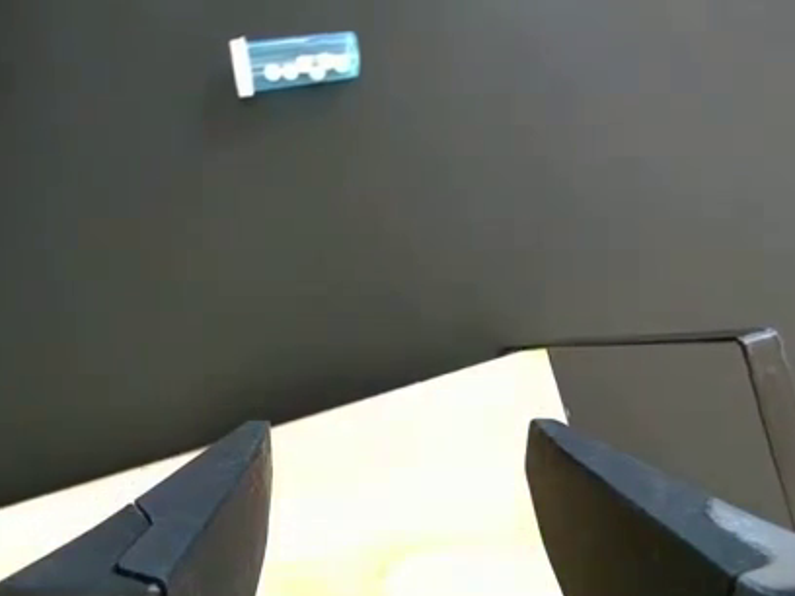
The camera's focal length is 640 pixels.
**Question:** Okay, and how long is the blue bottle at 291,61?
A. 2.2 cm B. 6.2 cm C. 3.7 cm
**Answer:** B. 6.2 cm

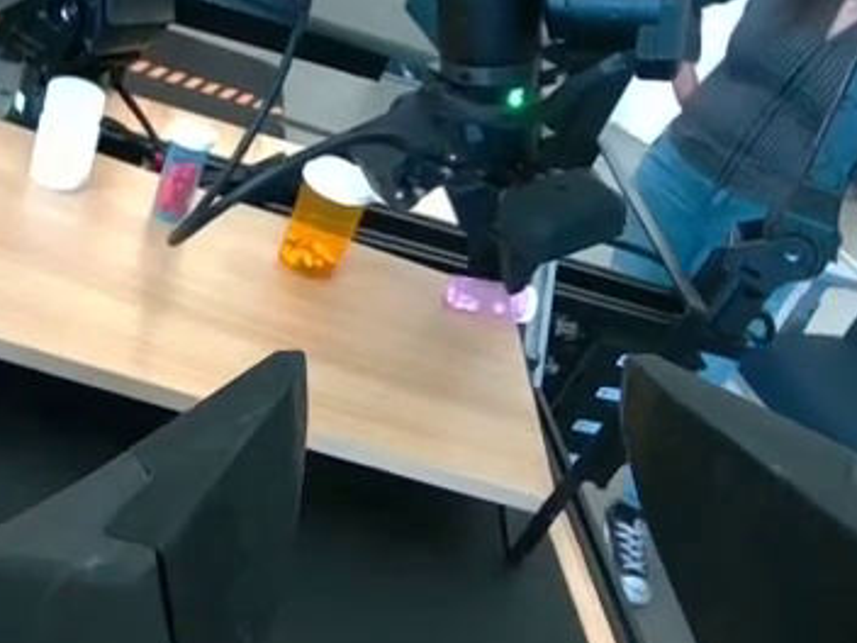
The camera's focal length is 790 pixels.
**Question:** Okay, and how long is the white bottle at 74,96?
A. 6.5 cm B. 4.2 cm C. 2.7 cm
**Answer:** A. 6.5 cm

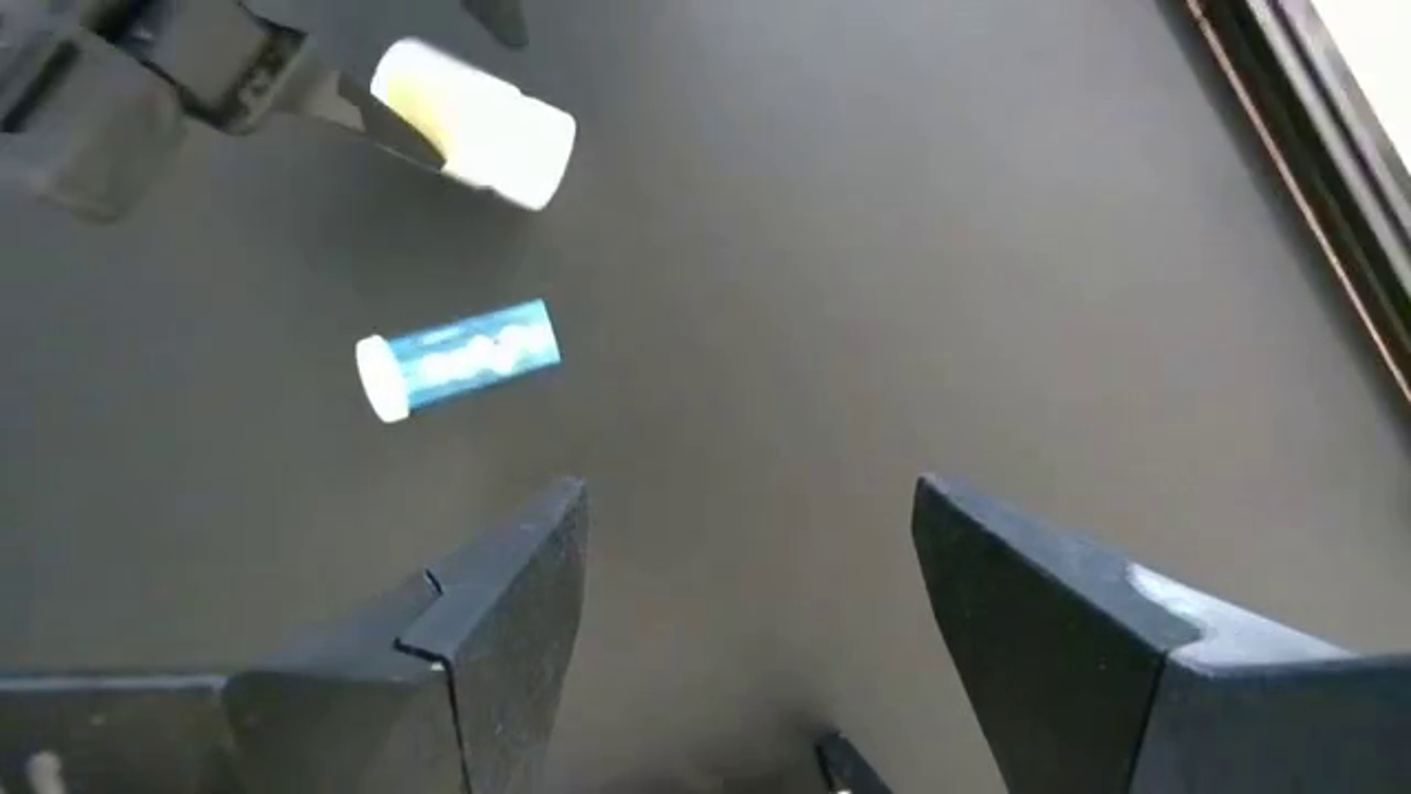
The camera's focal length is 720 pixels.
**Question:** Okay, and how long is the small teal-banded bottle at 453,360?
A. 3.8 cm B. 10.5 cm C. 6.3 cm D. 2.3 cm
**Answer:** C. 6.3 cm

